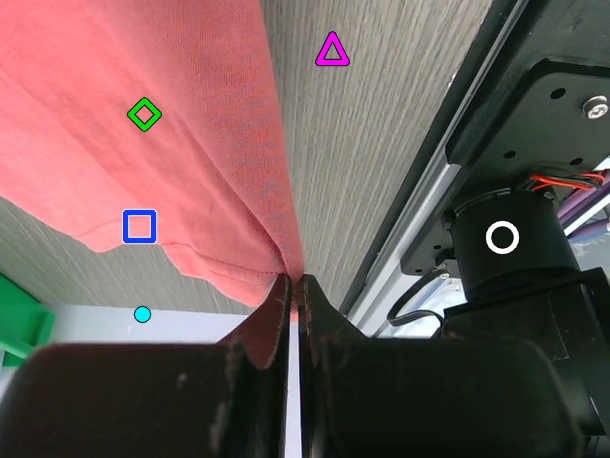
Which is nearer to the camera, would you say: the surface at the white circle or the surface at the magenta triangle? the surface at the magenta triangle
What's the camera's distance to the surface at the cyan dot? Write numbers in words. forty-seven centimetres
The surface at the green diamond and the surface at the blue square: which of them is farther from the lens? the surface at the blue square
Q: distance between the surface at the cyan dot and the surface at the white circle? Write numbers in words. forty-two centimetres
